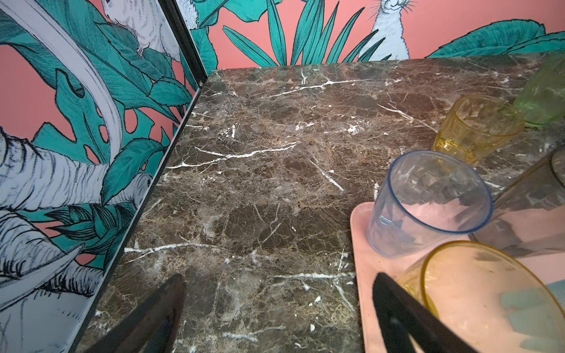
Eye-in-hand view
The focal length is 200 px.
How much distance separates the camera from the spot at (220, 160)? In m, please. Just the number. 0.420
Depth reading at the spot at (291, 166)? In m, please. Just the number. 0.392
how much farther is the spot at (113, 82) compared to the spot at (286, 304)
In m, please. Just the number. 0.103
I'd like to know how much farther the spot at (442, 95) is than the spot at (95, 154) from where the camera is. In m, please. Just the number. 0.099
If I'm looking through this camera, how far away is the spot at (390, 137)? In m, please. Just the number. 0.399
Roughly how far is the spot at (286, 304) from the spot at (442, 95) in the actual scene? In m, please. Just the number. 0.515
